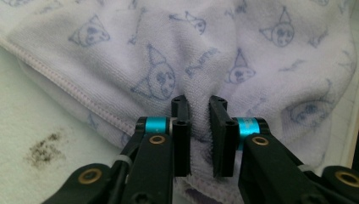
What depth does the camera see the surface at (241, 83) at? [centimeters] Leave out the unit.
12.7
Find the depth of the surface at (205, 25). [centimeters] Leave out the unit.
13.2
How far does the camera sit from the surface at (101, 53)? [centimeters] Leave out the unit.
10.9
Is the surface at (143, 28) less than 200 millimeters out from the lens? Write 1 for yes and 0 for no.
1
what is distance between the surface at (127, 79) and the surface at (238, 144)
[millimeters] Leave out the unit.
66
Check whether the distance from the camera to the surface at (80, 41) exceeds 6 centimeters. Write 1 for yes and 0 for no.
1
